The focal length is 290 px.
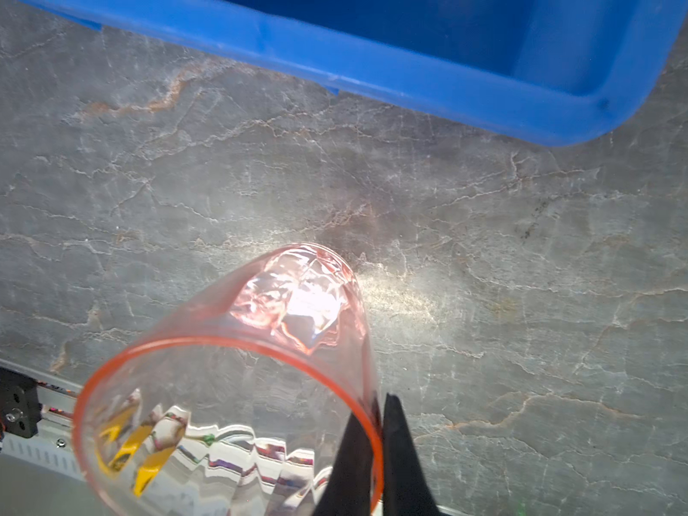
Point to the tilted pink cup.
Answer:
(243,357)

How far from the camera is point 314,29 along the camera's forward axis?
8.2cm

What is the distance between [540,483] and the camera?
23.0 centimetres

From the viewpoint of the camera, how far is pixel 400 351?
222mm

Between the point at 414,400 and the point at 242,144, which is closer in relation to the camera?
the point at 242,144

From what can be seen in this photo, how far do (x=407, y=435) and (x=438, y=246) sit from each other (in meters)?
0.134

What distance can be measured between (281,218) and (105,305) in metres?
0.187

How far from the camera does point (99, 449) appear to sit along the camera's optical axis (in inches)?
3.77

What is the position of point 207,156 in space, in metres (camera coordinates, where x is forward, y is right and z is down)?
(0.211, -0.093, -0.066)

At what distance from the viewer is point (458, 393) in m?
0.221

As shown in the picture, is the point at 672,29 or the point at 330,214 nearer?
the point at 672,29

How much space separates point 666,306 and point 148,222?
36.8 cm

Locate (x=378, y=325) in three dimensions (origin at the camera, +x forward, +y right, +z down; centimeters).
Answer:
(21.9, 2.8, 4.8)

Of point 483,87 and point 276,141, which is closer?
point 483,87

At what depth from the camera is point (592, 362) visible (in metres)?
0.188

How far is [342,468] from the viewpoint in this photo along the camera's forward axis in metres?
0.066

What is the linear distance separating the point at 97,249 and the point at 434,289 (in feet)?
0.894

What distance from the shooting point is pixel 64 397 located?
1.093 ft
